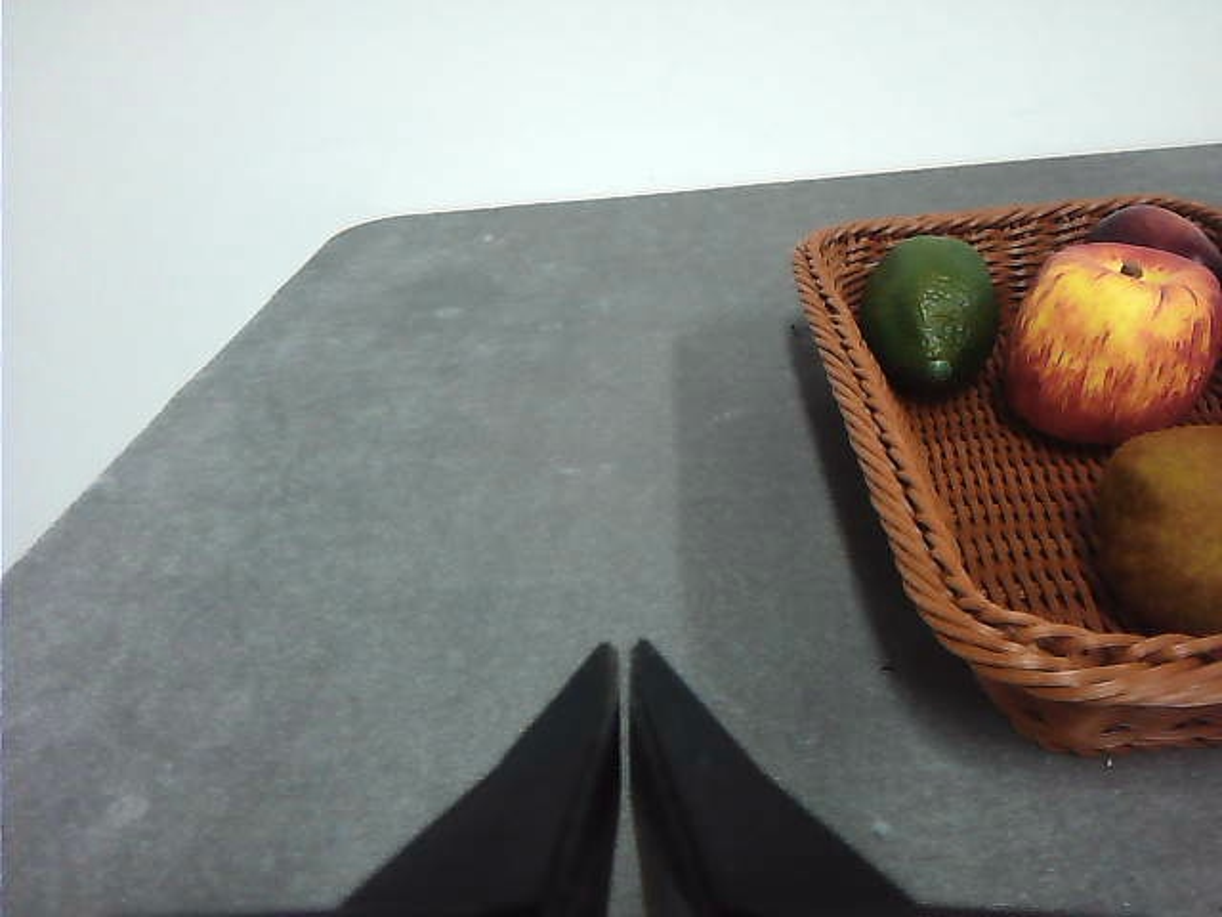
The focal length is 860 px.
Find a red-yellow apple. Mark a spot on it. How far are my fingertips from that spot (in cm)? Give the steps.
Where the fingertips would meet: at (632, 668), depth ≈ 12.3 cm
Red-yellow apple: at (1117, 325), depth ≈ 29.5 cm
Ahead = object depth - fingertip depth = 29.5 - 12.3 = 17.2 cm
Right of the fingertips ≈ 16.6 cm
Down from the fingertips ≈ -7.5 cm
Straight-line distance = √(ahead² + right² + down²) = √(17.2² + 16.6² + (-7.5)²) = 25.1 cm
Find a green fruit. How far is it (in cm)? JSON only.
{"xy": [930, 319], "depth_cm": 34.7}
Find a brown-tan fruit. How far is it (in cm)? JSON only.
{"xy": [1159, 488], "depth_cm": 24.4}
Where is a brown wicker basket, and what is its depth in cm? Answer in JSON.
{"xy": [982, 501], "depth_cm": 31.4}
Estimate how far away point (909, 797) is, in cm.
23.0
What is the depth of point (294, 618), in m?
0.311
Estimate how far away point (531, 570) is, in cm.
32.2
